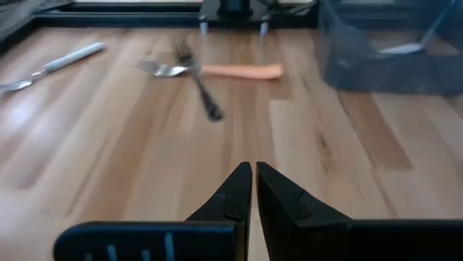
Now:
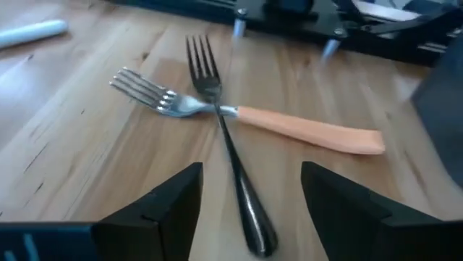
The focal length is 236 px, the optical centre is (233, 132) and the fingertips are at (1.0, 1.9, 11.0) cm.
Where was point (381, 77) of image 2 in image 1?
[297, 40]
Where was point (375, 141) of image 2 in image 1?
[276, 70]
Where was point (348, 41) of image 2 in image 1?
[275, 22]
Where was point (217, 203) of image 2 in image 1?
[193, 107]
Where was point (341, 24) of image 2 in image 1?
[268, 12]
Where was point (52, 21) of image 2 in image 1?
[95, 44]
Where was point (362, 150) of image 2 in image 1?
[270, 76]
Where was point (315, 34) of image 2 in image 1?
[253, 22]
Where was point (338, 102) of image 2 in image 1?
[265, 57]
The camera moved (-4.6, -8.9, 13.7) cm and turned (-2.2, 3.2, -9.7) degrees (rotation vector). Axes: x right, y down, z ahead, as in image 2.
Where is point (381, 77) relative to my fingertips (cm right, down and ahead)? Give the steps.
In image 1: (297, 40)
Lens distortion: small
Without the rotation = (297, 40) rotated by (2.2, -3.2, 9.7) degrees = (299, 42)
Shift in x = 299 - 381 = -82 px
Pixels from centre = 299 - 233 = 66 px
Depth = (focal length * move right - pixels from centre * move ahead) / shift = (236 * (-4.6) - 66 * 13.7) / (-82) = (-1085.6 - 904.2) / (-82) = -1989.8 / (-82) = 24.3 cm
Right of the camera: about 15.5 cm
Down from the camera: about -5.7 cm
Offset = (right, down, depth) - fingertips = (15.5, -5.7, 24.3) - (1.0, 1.9, 11.0) = (14.5, -7.6, 13.3) cm
Between the fingers? no
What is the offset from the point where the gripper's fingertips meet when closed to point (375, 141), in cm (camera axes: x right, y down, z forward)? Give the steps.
In image 1: (276, 70)
Lens distortion: small
Without the rotation = (276, 70) rotated by (2.2, -3.2, 9.7) degrees = (273, 68)
Shift in x = 273 - 375 = -102 px
Pixels from centre = 273 - 233 = 40 px
Depth = (focal length * move right - pixels from centre * move ahead) / shift = (236 * (-4.6) - 40 * 13.7) / (-102) = (-1085.6 - 548) / (-102) = -1633.6 / (-102) = 16.0 cm
Right of the camera = (x - centre x) * depth / focal length = (375 - 233) * 16.0 / 236 = 9.6 cm
Down from the camera = (y - centre y) * depth / focal length = (141 - 132) * 16.0 / 236 = 0.6 cm
Offset = (right, down, depth) - fingertips = (9.6, 0.6, 16.0) - (1.0, 1.9, 11.0) = (8.6, -1.3, 5.0) cm
Between the fingers? no
